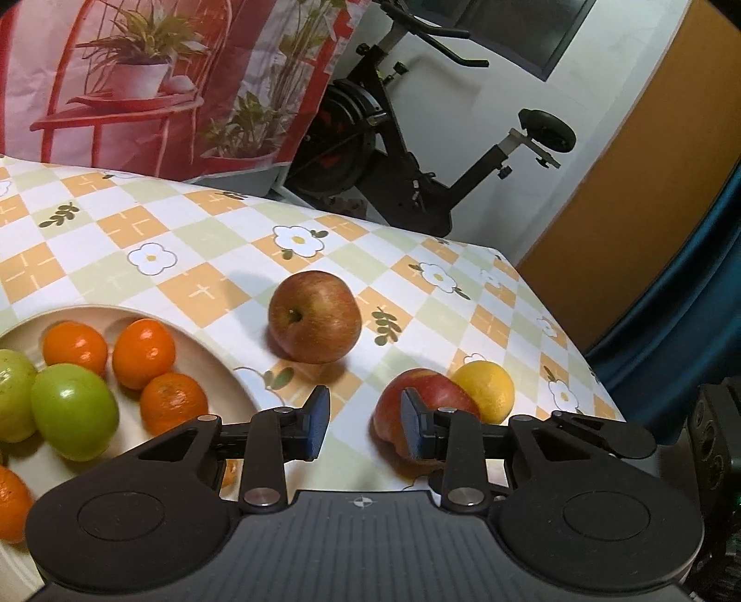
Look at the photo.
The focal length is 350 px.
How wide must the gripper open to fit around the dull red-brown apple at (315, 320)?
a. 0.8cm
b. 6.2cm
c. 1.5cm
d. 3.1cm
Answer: b
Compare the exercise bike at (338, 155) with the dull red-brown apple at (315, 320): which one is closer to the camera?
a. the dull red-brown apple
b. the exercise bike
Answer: a
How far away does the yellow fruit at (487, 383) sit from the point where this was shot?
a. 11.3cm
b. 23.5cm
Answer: b
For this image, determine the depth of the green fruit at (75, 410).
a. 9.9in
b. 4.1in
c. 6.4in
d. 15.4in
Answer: b
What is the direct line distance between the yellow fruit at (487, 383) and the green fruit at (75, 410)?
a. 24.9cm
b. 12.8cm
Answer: a
